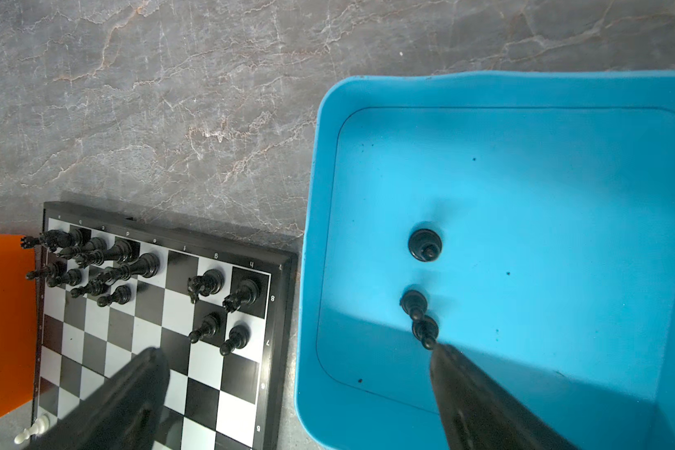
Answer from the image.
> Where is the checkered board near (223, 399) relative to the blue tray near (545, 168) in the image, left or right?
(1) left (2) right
1
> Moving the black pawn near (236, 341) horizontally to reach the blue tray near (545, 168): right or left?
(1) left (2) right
2
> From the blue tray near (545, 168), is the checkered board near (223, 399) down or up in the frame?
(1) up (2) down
2
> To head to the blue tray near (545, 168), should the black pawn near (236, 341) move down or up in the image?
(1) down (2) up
2
